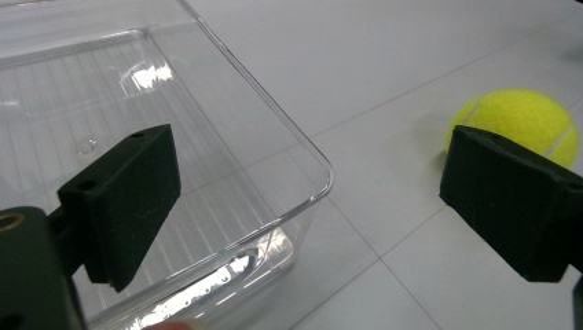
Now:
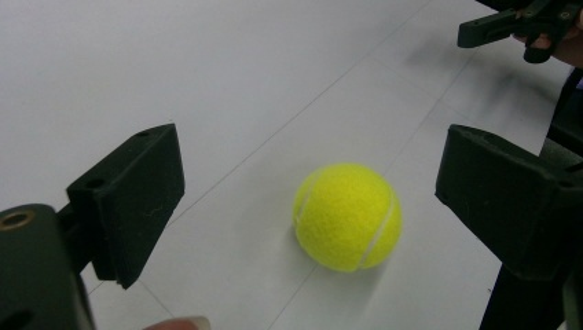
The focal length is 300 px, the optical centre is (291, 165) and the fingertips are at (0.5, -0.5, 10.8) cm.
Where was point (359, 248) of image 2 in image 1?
[537, 151]
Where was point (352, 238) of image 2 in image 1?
[530, 141]
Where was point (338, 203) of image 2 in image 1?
[516, 108]
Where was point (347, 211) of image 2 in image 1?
[526, 115]
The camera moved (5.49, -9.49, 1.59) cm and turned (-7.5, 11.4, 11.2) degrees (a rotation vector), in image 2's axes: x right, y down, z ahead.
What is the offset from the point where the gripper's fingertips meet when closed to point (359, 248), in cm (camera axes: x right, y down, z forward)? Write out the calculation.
In image 1: (537, 151)
Lens distortion: small
With the camera's turn undone = (537, 151) rotated by (7.5, -11.4, -11.2) degrees = (445, 78)
Disparity in y = 78 − 248 = -170 px
Pixels from centre = 78 − 165 = -87 px
Depth = (focal length × move down − pixels from centre × move ahead) / disparity = (300 × (-9.49) − (-87) × 1.59) / (-170) = (-2847 − (-138.33)) / (-170) = -2708.67 / (-170) = 15.9 cm
Right of the camera = (x − centre x) × depth / focal length = (359 − 291) × 15.9 / 300 = 3.6 cm
Down from the camera = (y − centre y) × depth / focal length = (248 − 165) × 15.9 / 300 = 4.4 cm
From the fingertips = (right, down, depth) − fingertips = (3.6, 4.4, 15.9) − (0.5, -0.5, 10.8) = (3.1, 4.9, 5.1) cm
Would closing now pinch that exact spot? no
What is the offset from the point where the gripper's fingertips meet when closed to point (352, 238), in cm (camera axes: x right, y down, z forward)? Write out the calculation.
In image 1: (530, 141)
Lens distortion: small
With the camera's turn undone = (530, 141) rotated by (7.5, -11.4, -11.2) degrees = (438, 70)
Disparity in y = 70 − 238 = -168 px
Pixels from centre = 70 − 165 = -95 px
Depth = (focal length × move down − pixels from centre × move ahead) / disparity = (300 × (-9.49) − (-95) × 1.59) / (-168) = (-2847 − (-151.05)) / (-168) = -2695.95 / (-168) = 16.0 cm
Right of the camera = (x − centre x) × depth / focal length = (352 − 291) × 16.0 / 300 = 3.3 cm
Down from the camera = (y − centre y) × depth / focal length = (238 − 165) × 16.0 / 300 = 3.9 cm
From the fingertips = (right, down, depth) − fingertips = (3.3, 3.9, 16.0) − (0.5, -0.5, 10.8) = (2.8, 4.4, 5.2) cm
Would closing now pinch that exact spot? no
